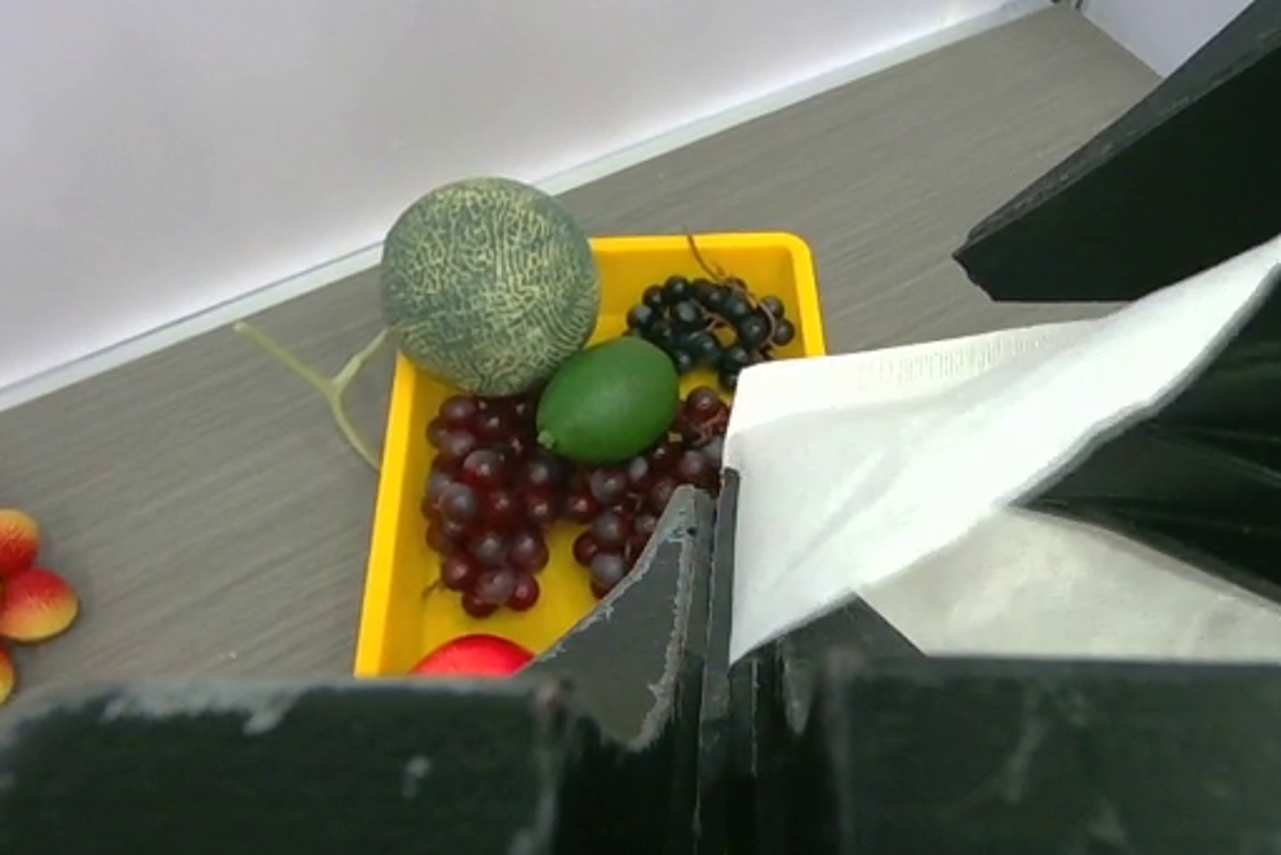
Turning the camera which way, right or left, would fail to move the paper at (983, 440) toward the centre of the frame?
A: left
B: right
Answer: A
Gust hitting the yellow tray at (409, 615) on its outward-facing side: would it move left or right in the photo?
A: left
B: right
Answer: B
